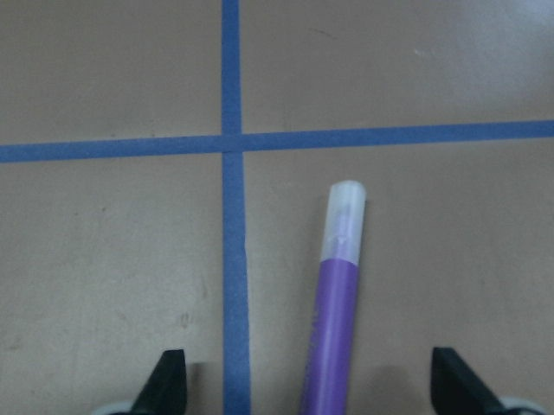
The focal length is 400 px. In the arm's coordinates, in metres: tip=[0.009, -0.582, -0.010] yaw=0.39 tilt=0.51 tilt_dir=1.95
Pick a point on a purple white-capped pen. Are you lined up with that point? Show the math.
Purple white-capped pen: at (338, 303)
Where the gripper would land: (310, 352)
Offset right in the picture ≈ 0.010 m
Offset up in the picture ≈ 0.017 m
Picture right, in the arm's axes = (cos(yaw), sin(yaw)) = (cos(0.39), sin(0.39)) = (0.925, 0.380)
Picture up, in the arm's axes = (-sin(yaw), cos(yaw)) = (-0.380, 0.925)
Move = offset right × picture right + offset up × picture up = 0.010 × (0.925, 0.380) + 0.017 × (-0.380, 0.925) = (0.003, 0.020) m
New position = tip + move = (0.009, -0.582) + (0.003, 0.020) = (0.012, -0.562) m
Distance to move = √(0.003² + 0.020²) = 0.02022 m
Lined up (within 0.02 m)? 0.02022 ≥ 0.02, so no
